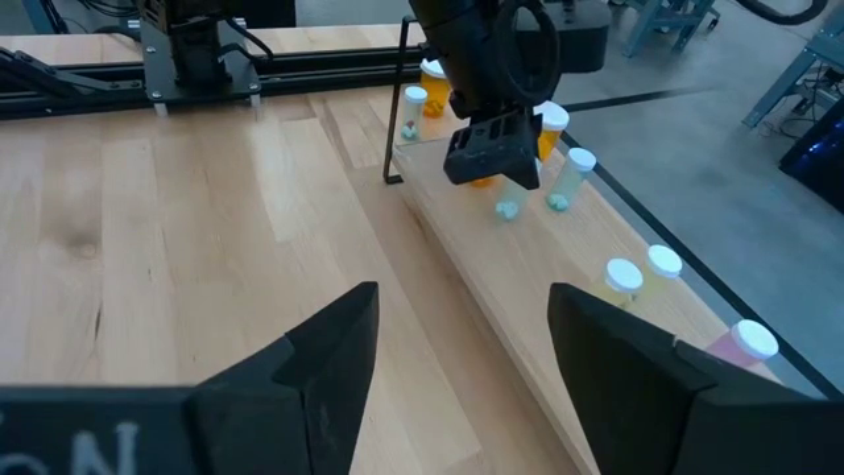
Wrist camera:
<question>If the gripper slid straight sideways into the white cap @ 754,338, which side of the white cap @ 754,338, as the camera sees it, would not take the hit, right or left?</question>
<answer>right</answer>
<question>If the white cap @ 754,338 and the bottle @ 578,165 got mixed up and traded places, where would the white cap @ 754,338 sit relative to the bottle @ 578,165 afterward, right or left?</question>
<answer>left</answer>
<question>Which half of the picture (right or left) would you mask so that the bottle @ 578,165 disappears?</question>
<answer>right</answer>
